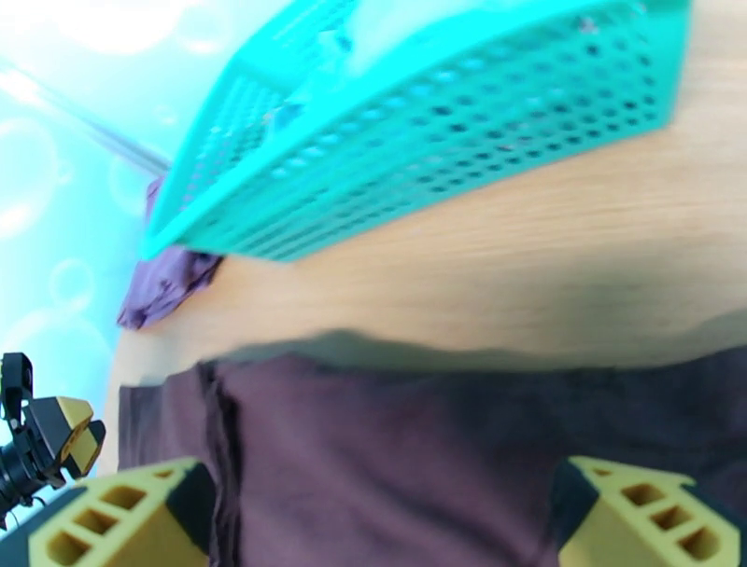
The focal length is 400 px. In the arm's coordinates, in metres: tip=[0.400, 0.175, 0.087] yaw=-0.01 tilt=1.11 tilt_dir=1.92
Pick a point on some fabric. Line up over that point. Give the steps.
Fabric: at (341, 467)
Spot straight below the gripper: (473, 486)
Error right in the image ≈ -0.063 m
Error up in the image ≈ 0.010 m
Image right, in the arm's axes = (cos(yaw), sin(yaw)) = (cos(-0.01), sin(-0.01)) = (1.000, -0.010)
Image up, in the arm's axes = (-sin(yaw), cos(yaw)) = (0.010, 1.000)
Move = error right × image right + error up × image up = -0.063 × (1.000, -0.010) + 0.010 × (0.010, 1.000) = (-0.063, 0.011) m
Target = tip + move = (0.400, 0.175) + (-0.063, 0.011) = (0.337, 0.186) m
Distance to move = √((-0.063)² + 0.011²) = 0.064 m
Lined up before moving (within 0.02 m)? 0.064 ≥ 0.02, so no
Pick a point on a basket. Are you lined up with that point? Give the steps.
Basket: at (488, 97)
Spot straight below the gripper: (473, 486)
Error right in the image ≈ 0.046 m
Error up in the image ≈ 0.122 m
Image right, in the arm's axes = (cos(yaw), sin(yaw)) = (cos(-0.01), sin(-0.01)) = (1.000, -0.010)
Image up, in the arm's axes = (-sin(yaw), cos(yaw)) = (0.010, 1.000)
Move = error right × image right + error up × image up = 0.046 × (1.000, -0.010) + 0.122 × (0.010, 1.000) = (0.047, 0.122) m
Target = tip + move = (0.400, 0.175) + (0.047, 0.122) = (0.447, 0.297) m
Distance to move = √(0.047² + 0.122²) = 0.131 m
Lined up (within 0.02 m)? 0.131 ≥ 0.02, so no
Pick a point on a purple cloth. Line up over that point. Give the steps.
Purple cloth: at (164, 280)
Spot straight below the gripper: (473, 486)
Error right in the image ≈ -0.310 m
Error up in the image ≈ 0.191 m
Image right, in the arm's axes = (cos(yaw), sin(yaw)) = (cos(-0.01), sin(-0.01)) = (1.000, -0.010)
Image up, in the arm's axes = (-sin(yaw), cos(yaw)) = (0.010, 1.000)
Move = error right × image right + error up × image up = -0.310 × (1.000, -0.010) + 0.191 × (0.010, 1.000) = (-0.308, 0.194) m
Target = tip + move = (0.400, 0.175) + (-0.308, 0.194) = (0.092, 0.369) m
Distance to move = √((-0.308)² + 0.194²) = 0.364 m
Lined up before moving (within 0.02 m)? 0.364 ≥ 0.02, so no
